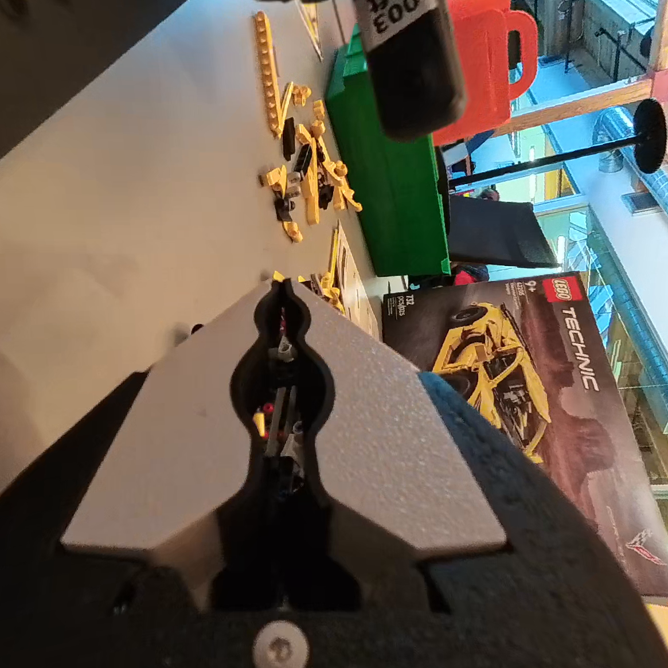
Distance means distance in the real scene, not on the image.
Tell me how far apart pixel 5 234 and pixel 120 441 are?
7.8cm

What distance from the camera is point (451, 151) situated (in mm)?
3702

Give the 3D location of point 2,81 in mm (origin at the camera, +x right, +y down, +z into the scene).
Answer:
(-78, -59, 100)

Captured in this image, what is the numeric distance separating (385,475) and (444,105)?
0.731 feet

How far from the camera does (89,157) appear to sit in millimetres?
150

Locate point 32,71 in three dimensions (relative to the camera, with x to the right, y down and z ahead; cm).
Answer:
(-7.6, -6.6, 10.9)

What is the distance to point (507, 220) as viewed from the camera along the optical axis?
1.596 metres

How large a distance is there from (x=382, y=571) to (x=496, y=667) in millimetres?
21

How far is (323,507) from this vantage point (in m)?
0.070

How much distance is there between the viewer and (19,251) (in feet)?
0.390

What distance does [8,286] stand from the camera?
0.375 feet

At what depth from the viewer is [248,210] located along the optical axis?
0.900ft

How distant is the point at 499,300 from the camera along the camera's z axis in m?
0.653

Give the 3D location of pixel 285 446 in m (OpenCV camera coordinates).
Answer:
(-0.027, 0.059, 0.239)

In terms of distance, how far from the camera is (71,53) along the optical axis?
4.87 inches
